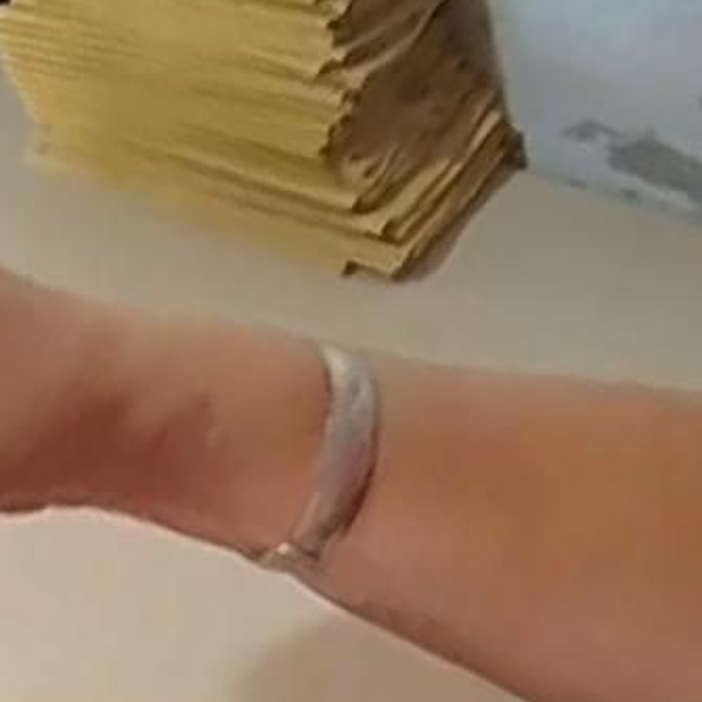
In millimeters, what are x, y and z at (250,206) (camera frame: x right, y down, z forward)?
(-49, -71, 723)

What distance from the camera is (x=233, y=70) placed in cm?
68.4

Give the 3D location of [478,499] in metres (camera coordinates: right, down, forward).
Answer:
(0.029, 0.034, 0.355)

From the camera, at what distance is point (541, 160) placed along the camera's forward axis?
80.4 cm

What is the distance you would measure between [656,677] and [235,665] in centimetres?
16.9

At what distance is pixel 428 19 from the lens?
747 mm

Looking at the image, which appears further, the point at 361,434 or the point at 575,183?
the point at 575,183

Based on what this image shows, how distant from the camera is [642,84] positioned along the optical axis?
0.77 metres

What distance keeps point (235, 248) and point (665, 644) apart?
1.405 ft

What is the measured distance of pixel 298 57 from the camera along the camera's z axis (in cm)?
66.0

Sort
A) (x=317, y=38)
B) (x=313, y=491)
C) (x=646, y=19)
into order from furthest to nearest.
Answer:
(x=646, y=19) → (x=317, y=38) → (x=313, y=491)

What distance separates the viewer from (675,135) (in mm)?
773

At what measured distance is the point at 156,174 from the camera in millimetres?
737

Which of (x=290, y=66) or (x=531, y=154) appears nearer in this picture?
(x=290, y=66)

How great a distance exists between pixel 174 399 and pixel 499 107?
1.640ft

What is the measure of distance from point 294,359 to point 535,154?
1.596ft

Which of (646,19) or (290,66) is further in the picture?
(646,19)

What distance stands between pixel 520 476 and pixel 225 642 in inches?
7.17

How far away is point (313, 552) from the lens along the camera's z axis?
0.35 metres

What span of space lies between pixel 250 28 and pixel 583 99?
201 mm

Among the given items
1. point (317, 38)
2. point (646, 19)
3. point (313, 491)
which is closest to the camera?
point (313, 491)

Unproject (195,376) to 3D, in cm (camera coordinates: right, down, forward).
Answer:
(-3.4, 0.6, 32.4)

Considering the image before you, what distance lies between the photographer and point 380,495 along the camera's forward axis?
1.153 feet
